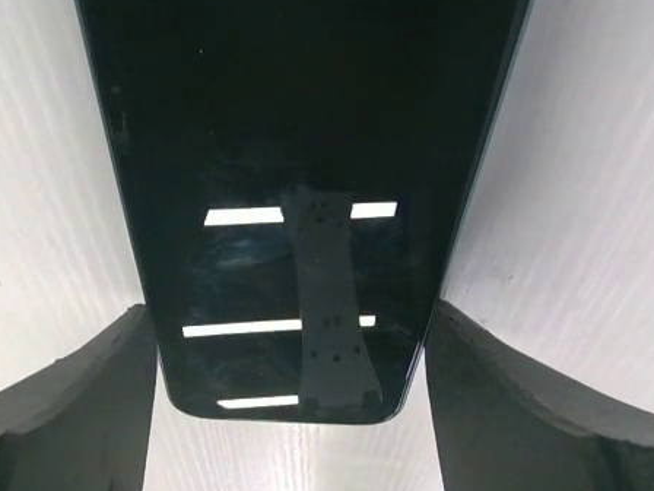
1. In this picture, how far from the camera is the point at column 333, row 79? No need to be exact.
9 cm
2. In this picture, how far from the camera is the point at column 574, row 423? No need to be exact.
7 cm
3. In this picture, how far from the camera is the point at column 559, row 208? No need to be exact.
12 cm
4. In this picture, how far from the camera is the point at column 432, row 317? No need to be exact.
14 cm
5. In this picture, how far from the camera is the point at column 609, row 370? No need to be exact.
16 cm
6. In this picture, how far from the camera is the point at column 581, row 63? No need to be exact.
10 cm
